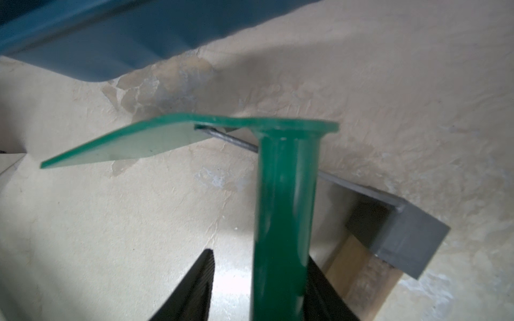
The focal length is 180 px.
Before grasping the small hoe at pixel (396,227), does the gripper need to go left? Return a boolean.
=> False
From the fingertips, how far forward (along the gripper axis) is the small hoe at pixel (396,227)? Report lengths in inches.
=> 0.2
